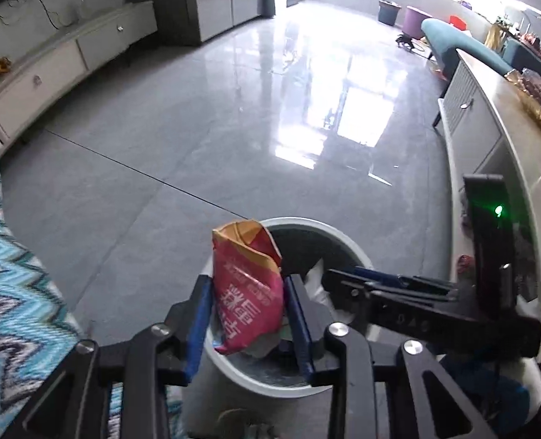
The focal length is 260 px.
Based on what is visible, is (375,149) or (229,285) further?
(375,149)

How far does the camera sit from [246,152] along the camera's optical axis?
79.8cm

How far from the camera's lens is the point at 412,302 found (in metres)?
0.123

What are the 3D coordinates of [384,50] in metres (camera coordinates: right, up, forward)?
(0.894, 1.259, 1.487)

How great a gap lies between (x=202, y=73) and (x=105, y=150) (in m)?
0.622

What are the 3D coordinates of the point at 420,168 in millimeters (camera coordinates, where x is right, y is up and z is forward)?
(564, 185, 827)

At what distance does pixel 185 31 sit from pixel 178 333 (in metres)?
1.703

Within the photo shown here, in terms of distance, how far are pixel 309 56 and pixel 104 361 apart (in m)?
1.577

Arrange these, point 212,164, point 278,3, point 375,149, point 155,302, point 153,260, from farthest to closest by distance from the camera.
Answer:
point 278,3 > point 375,149 > point 212,164 > point 153,260 > point 155,302

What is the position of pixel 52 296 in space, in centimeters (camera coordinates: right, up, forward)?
(-20.4, -7.5, 16.9)

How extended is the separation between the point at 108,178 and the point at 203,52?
1004 millimetres

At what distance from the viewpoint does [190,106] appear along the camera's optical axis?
0.925 metres

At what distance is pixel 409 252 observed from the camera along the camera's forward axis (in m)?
0.642

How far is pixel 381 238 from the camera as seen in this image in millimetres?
662

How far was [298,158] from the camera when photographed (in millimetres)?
800

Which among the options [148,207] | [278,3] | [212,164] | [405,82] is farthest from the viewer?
[278,3]

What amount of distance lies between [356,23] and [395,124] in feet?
5.909

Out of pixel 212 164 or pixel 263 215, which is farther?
pixel 212 164

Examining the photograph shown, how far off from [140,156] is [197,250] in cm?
42.4

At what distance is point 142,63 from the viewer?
1.169 m

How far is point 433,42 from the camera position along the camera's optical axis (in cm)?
110.1

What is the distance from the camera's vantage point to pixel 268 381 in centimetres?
27.1
